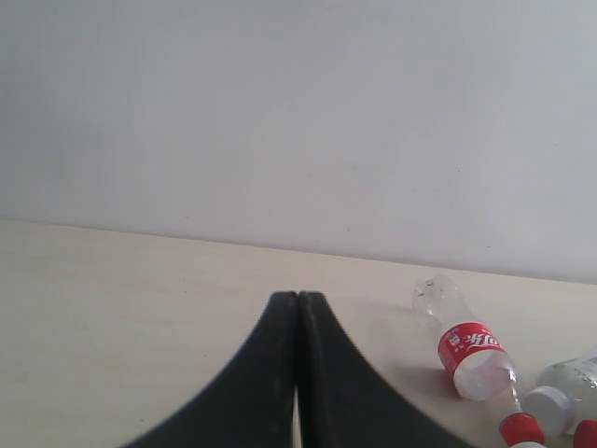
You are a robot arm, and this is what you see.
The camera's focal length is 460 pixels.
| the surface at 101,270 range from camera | 57.0 centimetres |
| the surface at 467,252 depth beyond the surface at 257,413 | 69.7 centimetres |
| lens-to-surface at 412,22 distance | 61.8 centimetres |
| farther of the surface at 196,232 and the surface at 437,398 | the surface at 196,232 |
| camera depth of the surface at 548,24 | 64.1 centimetres |
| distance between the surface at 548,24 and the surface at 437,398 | 52.0 centimetres |
